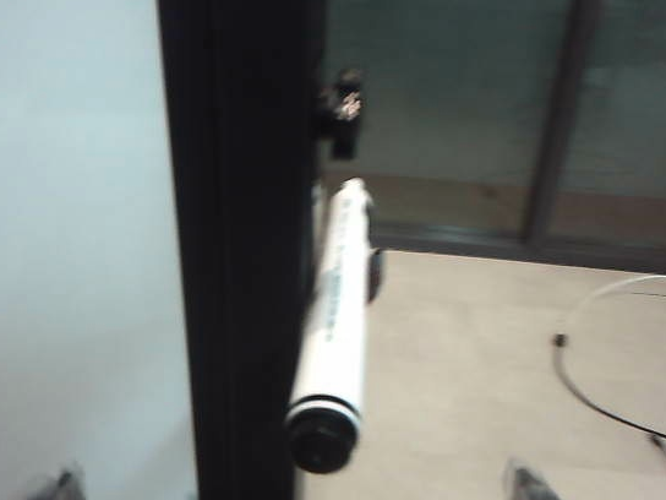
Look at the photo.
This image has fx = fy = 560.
distance from camera to the point at (x=214, y=381)? (in cm) Reply in plain English. Looks like 17.6 cm.
Which one is more distant from the lens: the point at (x=269, y=6) or the point at (x=257, y=434)? Reply in plain English. The farther one is the point at (x=257, y=434).
How far from the camera would you say the point at (x=198, y=184) is? (in cm) Reply in plain English. Approximately 14.4 cm.
Length of the straight line joining the point at (x=198, y=184) and the point at (x=269, y=6)? (in cm) Reply in plain English. Best guess: 4.8 cm.
How much distance separates the camera from the point at (x=282, y=430)? (in cm) Reply in plain English. I'd estimate 17.4 cm.
How far is the point at (x=170, y=130) from me, looking through this camera? (in cm) Reply in plain English. Depth: 14.5 cm.
